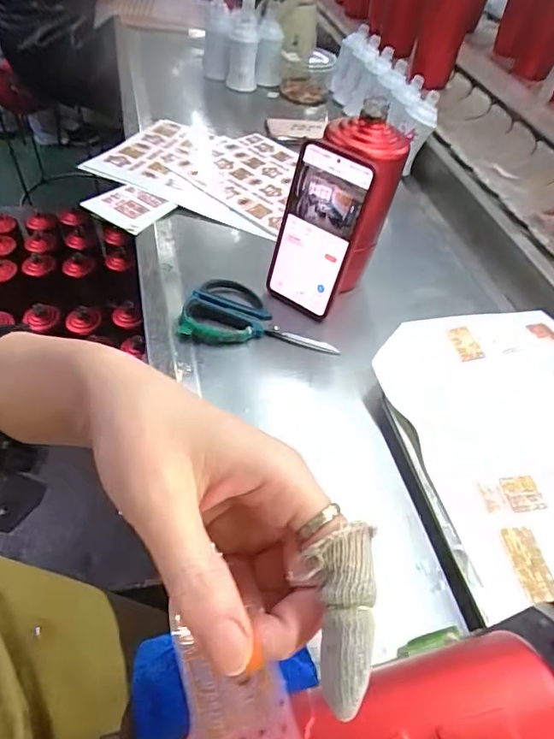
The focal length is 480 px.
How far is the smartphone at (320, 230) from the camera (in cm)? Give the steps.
Opposite edges: (343, 151), (291, 306)
True size across the view ≈ 16.7 cm
Apparent size = √((343 - 291)² + (306 - 151)²) = 163 px
Distance = focal length · true size / apparent size = 480 · 16.7 / 163 = 49.2 cm
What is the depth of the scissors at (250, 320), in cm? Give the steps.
Opposite edges: (178, 334), (335, 347)
True size across the view ≈ 16.9 cm
Apparent size = √((335 - 178)² + (347 - 334)²) = 158 px
Distance = focal length · true size / apparent size = 480 · 16.9 / 158 = 51.3 cm
